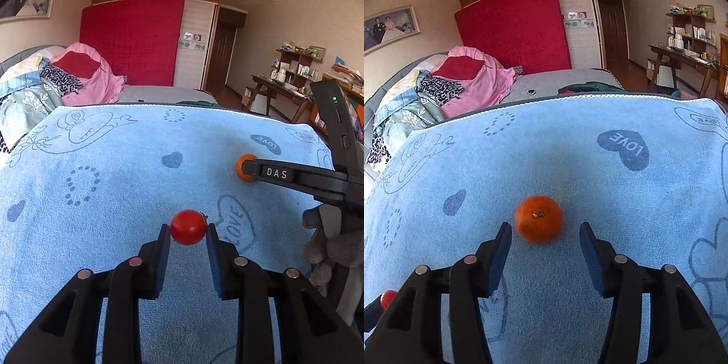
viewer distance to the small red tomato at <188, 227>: 116mm
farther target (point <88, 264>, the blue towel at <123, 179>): the blue towel at <123, 179>
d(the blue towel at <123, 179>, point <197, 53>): 3376mm
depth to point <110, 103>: 401mm
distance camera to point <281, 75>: 1664mm
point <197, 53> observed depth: 2561mm
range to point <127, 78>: 2438mm
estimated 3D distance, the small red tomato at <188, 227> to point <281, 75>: 2472mm
